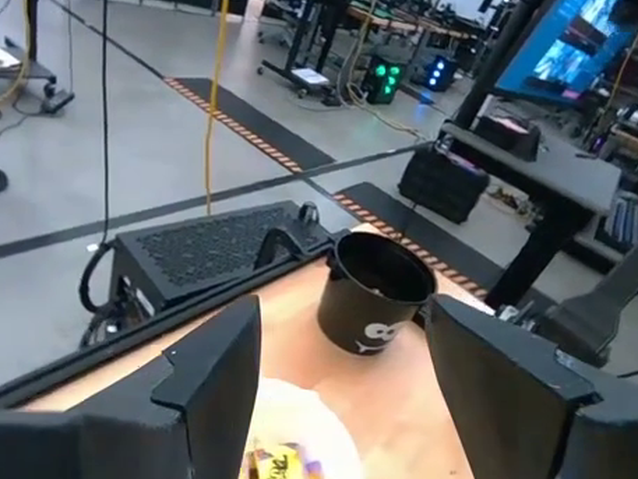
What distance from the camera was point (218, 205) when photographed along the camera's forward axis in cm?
240.5

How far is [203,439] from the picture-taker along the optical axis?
6.5cm

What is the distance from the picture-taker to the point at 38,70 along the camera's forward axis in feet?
8.647

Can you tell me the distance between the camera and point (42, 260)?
165.5 centimetres

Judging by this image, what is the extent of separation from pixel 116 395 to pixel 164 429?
0.48 inches

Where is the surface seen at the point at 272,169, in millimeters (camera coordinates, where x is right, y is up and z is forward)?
(-306, 459, 2977)

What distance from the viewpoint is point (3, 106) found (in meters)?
2.432

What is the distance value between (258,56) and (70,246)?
3898 millimetres

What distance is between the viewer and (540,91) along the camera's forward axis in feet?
4.477

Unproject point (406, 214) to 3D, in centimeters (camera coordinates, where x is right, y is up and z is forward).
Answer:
(58.7, 16.8, 307.2)

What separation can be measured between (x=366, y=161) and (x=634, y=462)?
3.679 m

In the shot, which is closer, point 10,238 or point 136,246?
point 136,246

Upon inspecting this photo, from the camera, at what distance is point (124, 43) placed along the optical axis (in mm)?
3967

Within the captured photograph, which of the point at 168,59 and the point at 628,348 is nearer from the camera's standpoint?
the point at 628,348

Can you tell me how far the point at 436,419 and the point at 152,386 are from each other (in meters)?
0.579

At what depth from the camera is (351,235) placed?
0.642 metres

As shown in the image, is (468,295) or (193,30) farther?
(193,30)

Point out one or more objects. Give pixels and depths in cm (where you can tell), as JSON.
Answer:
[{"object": "black bucket", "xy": [373, 291]}, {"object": "white bucket", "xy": [303, 441], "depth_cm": 39.7}]
